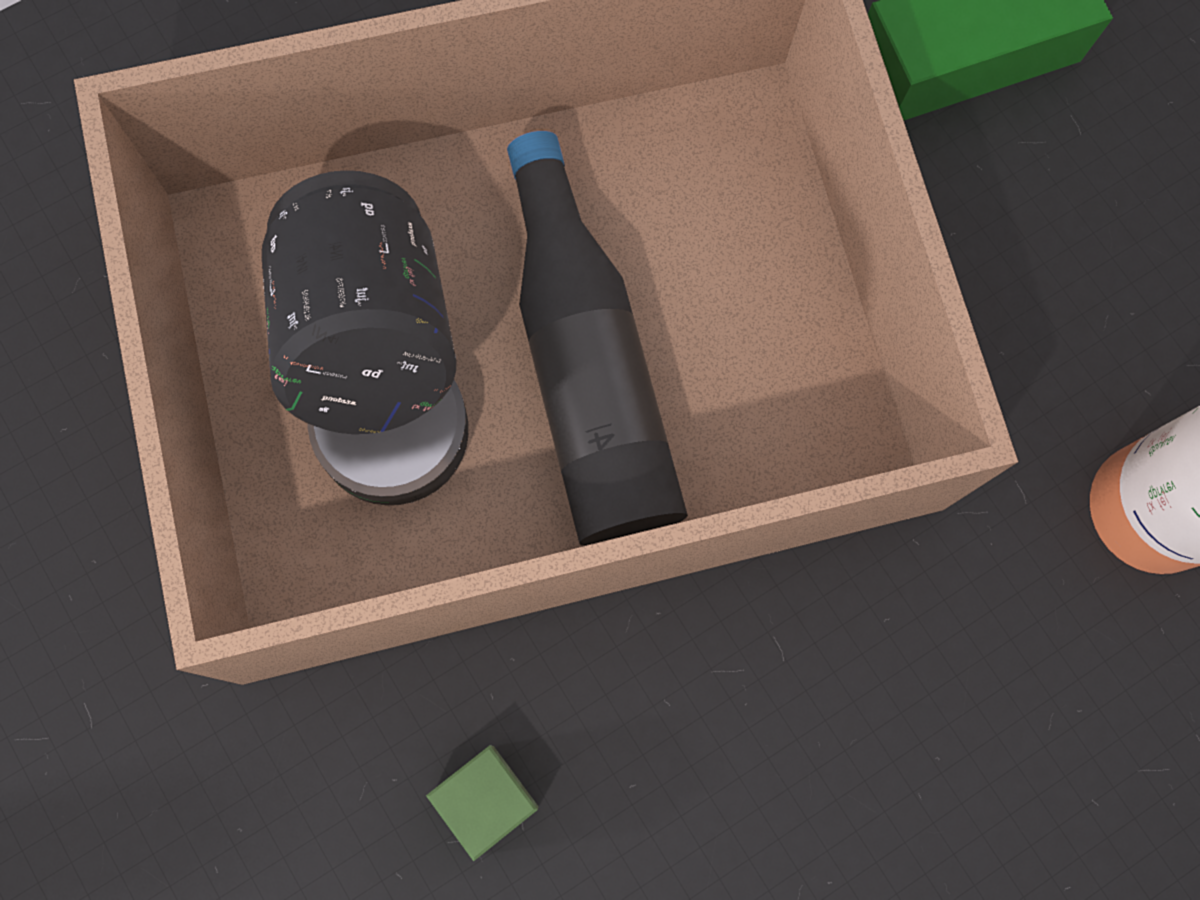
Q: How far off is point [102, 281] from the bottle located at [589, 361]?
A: 30 cm
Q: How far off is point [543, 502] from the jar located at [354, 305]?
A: 18 cm
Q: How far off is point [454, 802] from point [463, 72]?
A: 39 cm
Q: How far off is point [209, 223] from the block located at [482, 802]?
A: 37 cm
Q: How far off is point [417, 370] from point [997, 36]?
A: 40 cm
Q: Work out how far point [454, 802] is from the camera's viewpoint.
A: 63 cm
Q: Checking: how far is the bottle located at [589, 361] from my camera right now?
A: 66 cm
